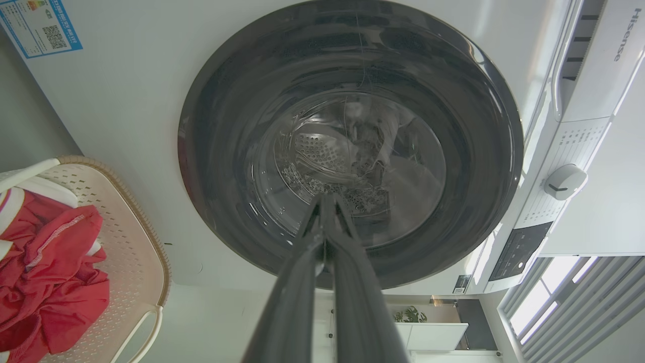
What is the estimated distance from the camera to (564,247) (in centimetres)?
47.2

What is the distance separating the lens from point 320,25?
250 mm

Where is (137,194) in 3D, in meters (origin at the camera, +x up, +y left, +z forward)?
(-0.003, 0.337, 0.438)

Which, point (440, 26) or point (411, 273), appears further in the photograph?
point (411, 273)

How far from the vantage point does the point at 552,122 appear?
30.9 cm

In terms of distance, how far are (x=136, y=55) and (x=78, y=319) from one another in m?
0.390

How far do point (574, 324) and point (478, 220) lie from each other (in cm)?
275.3

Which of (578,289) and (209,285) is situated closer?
(209,285)

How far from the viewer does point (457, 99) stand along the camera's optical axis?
0.903 feet

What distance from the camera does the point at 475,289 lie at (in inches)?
21.03

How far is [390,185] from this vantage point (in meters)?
0.413

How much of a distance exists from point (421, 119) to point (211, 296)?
36.40 inches

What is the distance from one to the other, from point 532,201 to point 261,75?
452 millimetres

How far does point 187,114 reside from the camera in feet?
1.015

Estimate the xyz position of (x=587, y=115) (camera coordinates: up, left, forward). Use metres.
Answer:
(0.102, -0.346, 0.304)

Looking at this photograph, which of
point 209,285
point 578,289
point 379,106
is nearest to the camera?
point 379,106

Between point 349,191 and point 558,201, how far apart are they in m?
0.349

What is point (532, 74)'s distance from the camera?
27.3cm

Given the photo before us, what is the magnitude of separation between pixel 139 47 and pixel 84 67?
9.7cm

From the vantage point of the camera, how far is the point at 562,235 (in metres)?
0.453

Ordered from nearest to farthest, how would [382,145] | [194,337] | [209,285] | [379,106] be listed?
[379,106], [382,145], [209,285], [194,337]

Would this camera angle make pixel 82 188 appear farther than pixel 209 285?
No

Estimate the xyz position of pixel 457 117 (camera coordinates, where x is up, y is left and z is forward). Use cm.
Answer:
(9.0, -16.1, 29.1)
